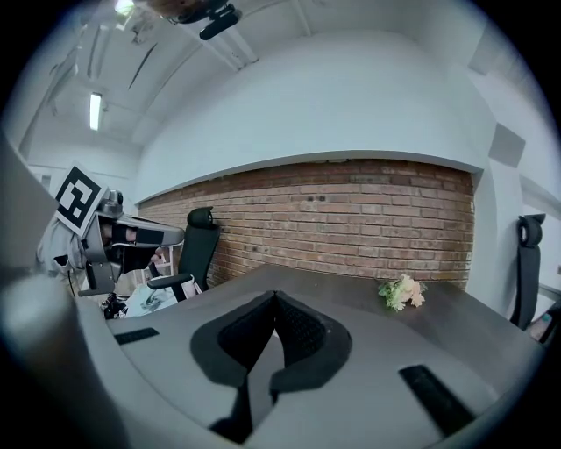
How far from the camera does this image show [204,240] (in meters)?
0.921

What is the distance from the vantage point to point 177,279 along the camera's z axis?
1.847ft

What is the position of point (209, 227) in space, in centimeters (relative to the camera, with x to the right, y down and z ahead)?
(-53.2, 1.4, 92.5)

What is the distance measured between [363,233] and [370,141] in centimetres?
48.2

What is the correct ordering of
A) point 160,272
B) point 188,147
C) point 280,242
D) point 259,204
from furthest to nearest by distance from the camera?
1. point 160,272
2. point 188,147
3. point 259,204
4. point 280,242

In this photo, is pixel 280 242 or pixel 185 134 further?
pixel 185 134

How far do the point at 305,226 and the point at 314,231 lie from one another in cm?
6.2

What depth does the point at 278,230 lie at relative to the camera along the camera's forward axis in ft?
2.840

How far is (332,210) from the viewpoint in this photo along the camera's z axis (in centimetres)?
72.9

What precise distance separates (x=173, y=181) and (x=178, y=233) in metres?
1.621

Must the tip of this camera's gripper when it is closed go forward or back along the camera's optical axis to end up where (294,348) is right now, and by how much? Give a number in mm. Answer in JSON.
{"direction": "back", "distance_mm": 30}

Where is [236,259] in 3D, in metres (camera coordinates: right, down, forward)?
(-0.348, 0.266, 1.009)

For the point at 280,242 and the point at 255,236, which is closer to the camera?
the point at 280,242

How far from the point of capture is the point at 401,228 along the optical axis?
56.6 centimetres

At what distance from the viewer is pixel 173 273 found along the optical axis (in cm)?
125.8

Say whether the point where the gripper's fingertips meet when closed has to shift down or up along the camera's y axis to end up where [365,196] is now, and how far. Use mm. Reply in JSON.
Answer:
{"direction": "up", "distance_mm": 214}

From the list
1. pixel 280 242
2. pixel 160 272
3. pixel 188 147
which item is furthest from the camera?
pixel 160 272

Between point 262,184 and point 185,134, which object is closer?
point 262,184

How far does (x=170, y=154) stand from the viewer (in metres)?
1.376

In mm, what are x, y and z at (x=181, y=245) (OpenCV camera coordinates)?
(-1159, 240, 1350)

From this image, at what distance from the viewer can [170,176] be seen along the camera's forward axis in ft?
4.318

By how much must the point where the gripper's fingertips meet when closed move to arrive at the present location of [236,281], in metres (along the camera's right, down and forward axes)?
(-0.198, 0.207, 0.473)

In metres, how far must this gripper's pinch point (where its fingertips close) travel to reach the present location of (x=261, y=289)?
0.471

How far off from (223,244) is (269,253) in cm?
45.6

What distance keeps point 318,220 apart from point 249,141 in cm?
70.3

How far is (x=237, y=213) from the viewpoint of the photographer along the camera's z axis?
1010 millimetres

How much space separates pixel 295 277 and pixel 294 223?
32.8cm
